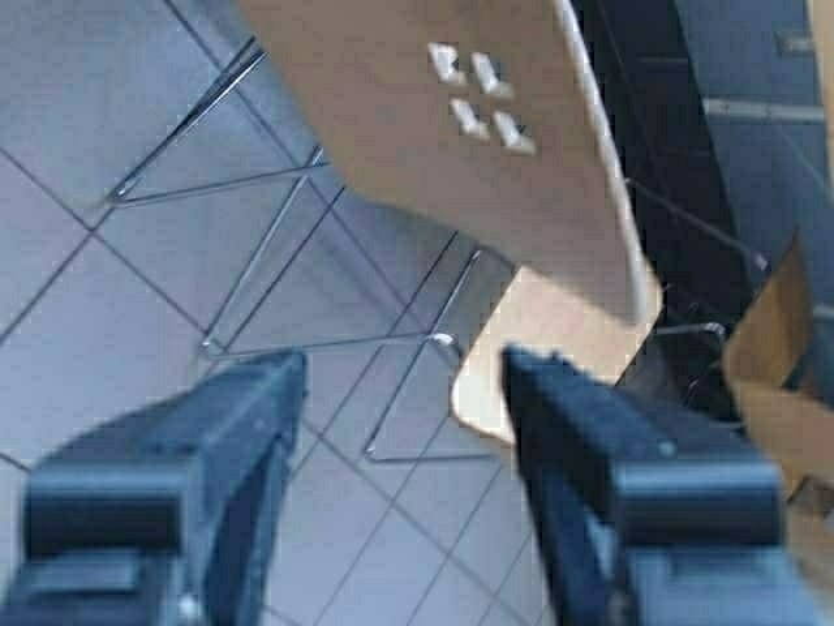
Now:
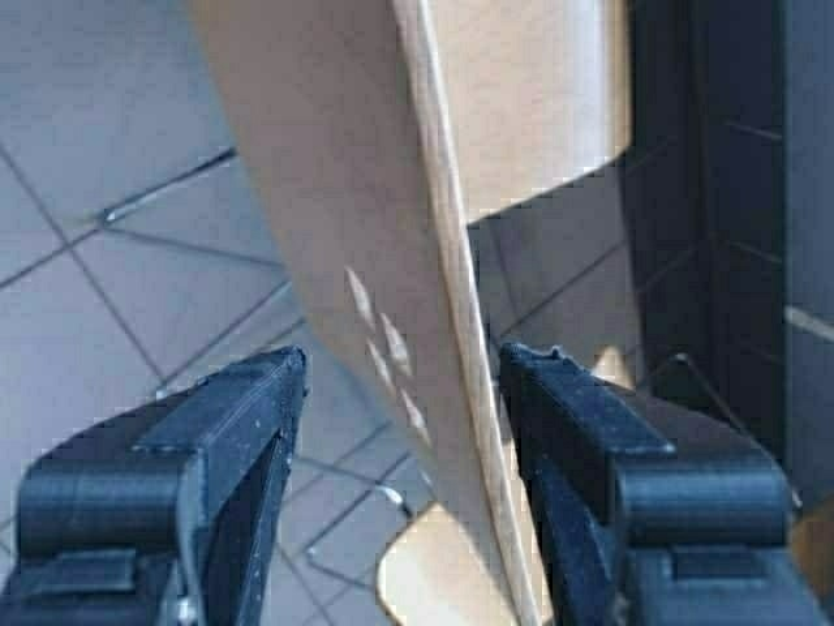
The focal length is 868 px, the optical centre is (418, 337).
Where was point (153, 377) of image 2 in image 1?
[196, 332]
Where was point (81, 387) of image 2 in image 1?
[136, 362]
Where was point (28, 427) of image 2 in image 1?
[104, 409]
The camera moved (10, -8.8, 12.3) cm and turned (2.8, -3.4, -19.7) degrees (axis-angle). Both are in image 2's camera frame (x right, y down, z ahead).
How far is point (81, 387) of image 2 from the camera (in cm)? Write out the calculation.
In image 1: (136, 362)
Lens distortion: small
With the camera's turn undone = (136, 362) rotated by (-2.8, 3.4, 19.7) degrees = (192, 317)
Disparity in x = 192 - 81 = 111 px
Pixels from centre = 192 - 418 = -226 px
Depth = (focal length · move right - pixels from centre · move ahead) / disparity = (868 · 10 - (-226) · 12.3) / 111 = (8680 - (-2779.8)) / 111 = 11459.8 / 111 = 103.2 cm
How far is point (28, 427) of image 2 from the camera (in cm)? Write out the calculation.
In image 1: (104, 409)
Lens distortion: small
With the camera's turn undone = (104, 409) rotated by (-2.8, 3.4, 19.7) degrees = (147, 349)
Disparity in x = 147 - 28 = 119 px
Pixels from centre = 147 - 418 = -271 px
Depth = (focal length · move right - pixels from centre · move ahead) / disparity = (868 · 10 - (-271) · 12.3) / 119 = (8680 - (-3333.3)) / 119 = 12013.3 / 119 = 101.0 cm
